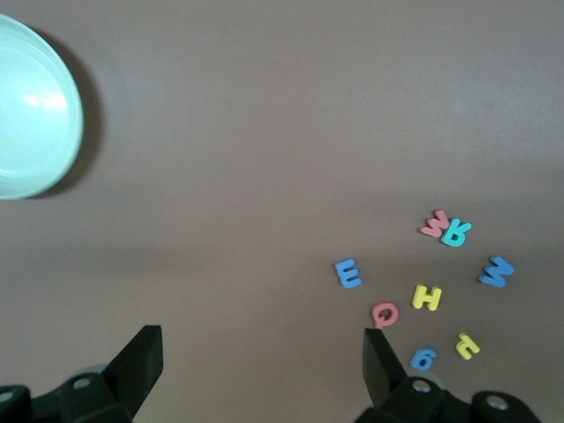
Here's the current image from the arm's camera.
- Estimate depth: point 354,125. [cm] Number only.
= 40.5
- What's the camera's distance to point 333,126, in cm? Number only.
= 40.5
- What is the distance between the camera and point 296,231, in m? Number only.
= 0.431
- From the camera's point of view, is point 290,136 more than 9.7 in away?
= Yep.
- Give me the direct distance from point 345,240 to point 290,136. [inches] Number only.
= 5.8
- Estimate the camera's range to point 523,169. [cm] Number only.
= 41.9
